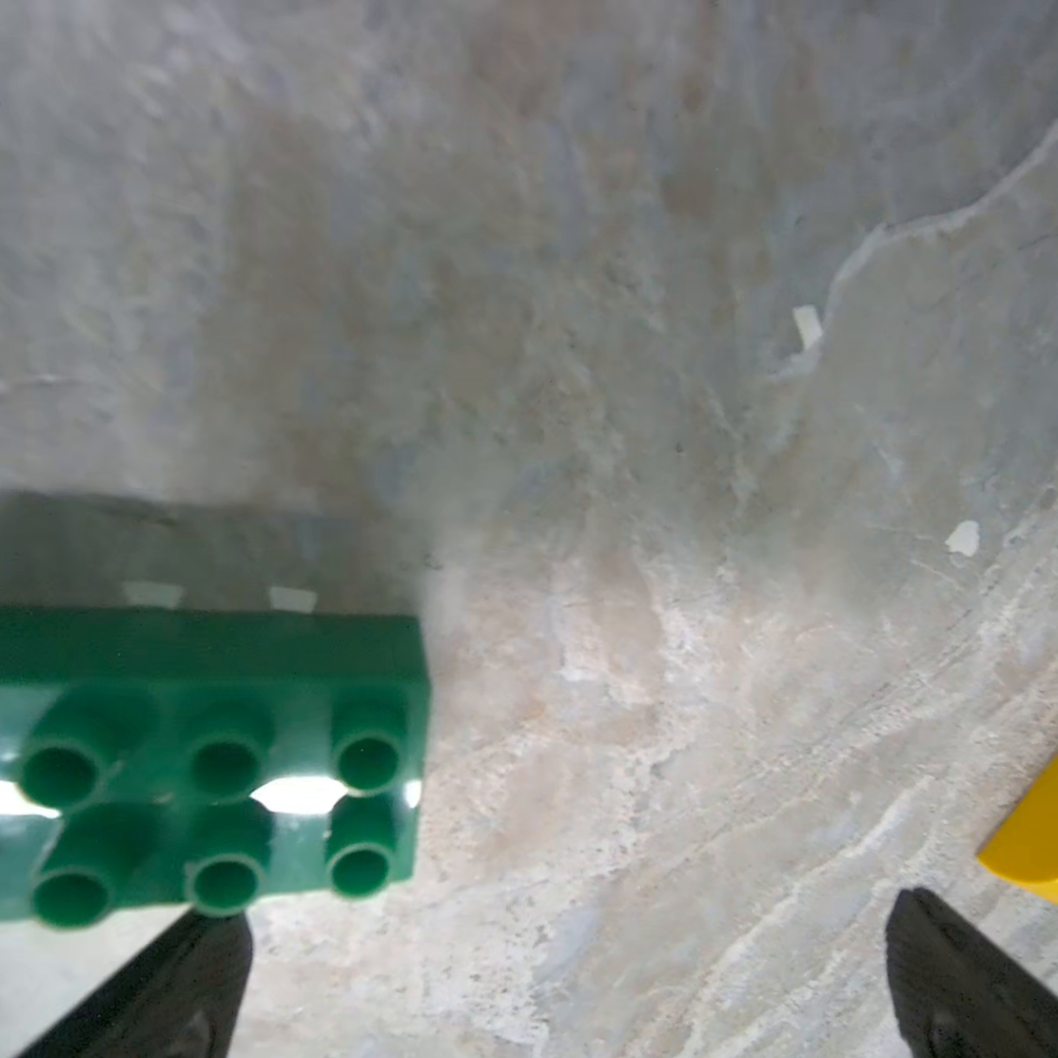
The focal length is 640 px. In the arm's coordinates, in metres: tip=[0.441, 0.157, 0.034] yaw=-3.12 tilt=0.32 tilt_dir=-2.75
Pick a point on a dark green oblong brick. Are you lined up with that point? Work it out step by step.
Dark green oblong brick: at (114, 763)
Spot straight below the gripper: (520, 803)
Error right in the picture ≈ -0.052 m
Error up in the picture ≈ 0.035 m
Picture right, in the arm's axes = (cos(yaw), sin(yaw)) = (cos(-3.12), sin(-3.12)) = (-1.000, -0.022)
Picture up, in the arm's axes = (-sin(yaw), cos(yaw)) = (0.022, -1.000)
Move = error right · picture right + error up · picture up = -0.052 · (-1.000, -0.022) + 0.035 · (0.022, -1.000) = (0.053, -0.034) m
Target = tip + move = (0.441, 0.157) + (0.053, -0.034) = (0.494, 0.123) m
Length of the move = √(0.053² + (-0.034)²) = 0.063 m
Lined up (within 0.02 m)? 0.063 ≥ 0.02, so no
